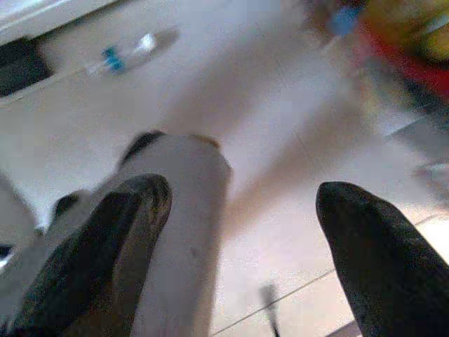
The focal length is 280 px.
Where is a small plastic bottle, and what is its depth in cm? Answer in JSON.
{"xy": [121, 59], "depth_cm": 57.2}
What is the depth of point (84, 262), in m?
0.06
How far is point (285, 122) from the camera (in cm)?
58.2
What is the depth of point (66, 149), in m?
0.57
